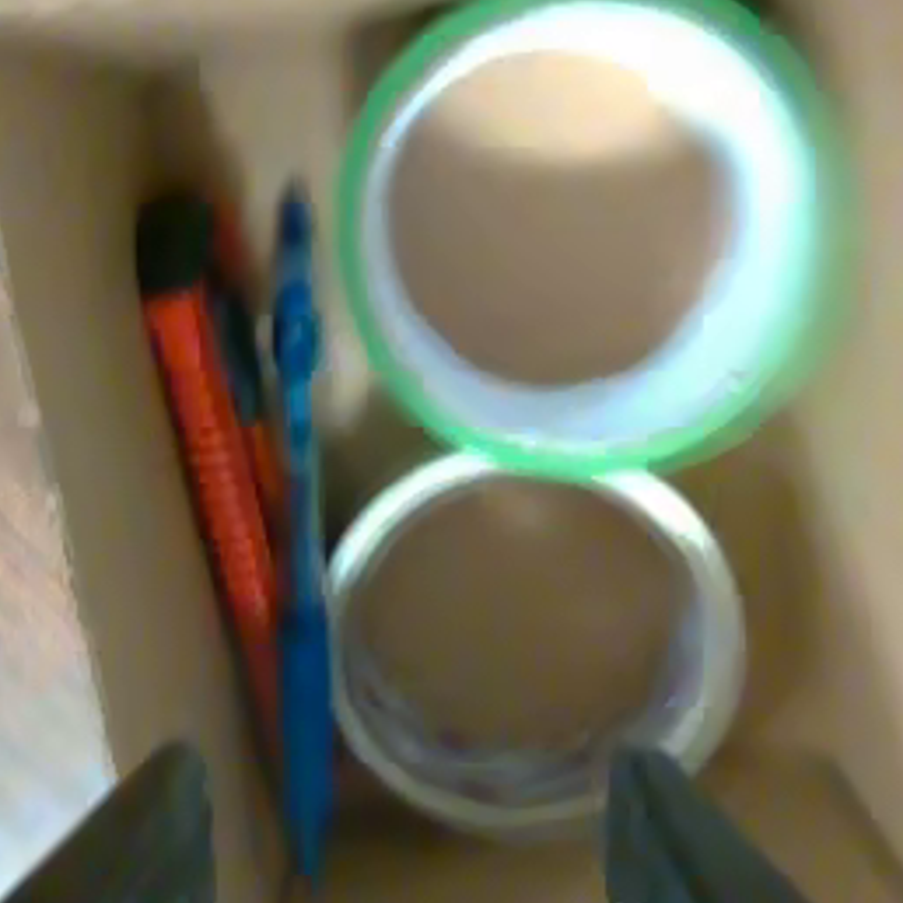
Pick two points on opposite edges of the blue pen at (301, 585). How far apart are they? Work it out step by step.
Real span ≈ 16.0 cm
Opposite edges: (291, 187), (310, 880)
Span in the image = √((310 - 291)² + (880 - 187)²) = 693 px
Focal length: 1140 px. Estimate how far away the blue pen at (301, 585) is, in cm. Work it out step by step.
Depth = focal length × real span / span in the image = 1140 × 16.0 / 693 = 26.3 cm
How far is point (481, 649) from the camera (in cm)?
27.4
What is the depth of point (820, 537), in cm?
26.0
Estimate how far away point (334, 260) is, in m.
0.255
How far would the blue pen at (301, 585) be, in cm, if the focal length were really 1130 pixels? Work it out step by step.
Depth = focal length × real span / span in the image = 1130 × 16.0 / 693 = 26.1 cm
